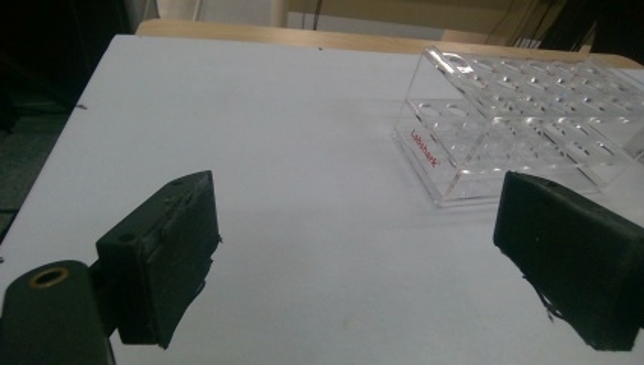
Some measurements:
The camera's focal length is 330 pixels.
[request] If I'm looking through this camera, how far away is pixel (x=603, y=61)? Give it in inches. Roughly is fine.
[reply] Looks like 22 inches.
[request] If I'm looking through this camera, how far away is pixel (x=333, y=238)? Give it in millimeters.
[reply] Estimated at 187 millimeters.
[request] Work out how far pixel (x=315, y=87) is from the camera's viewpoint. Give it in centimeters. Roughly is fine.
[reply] Pixel (x=315, y=87) sits about 30 centimeters away.
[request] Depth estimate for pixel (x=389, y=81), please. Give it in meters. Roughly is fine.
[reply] It's about 0.34 meters away.
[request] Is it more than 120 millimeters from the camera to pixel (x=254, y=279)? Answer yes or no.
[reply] Yes.
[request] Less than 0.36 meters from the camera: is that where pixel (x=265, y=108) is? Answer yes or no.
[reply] Yes.
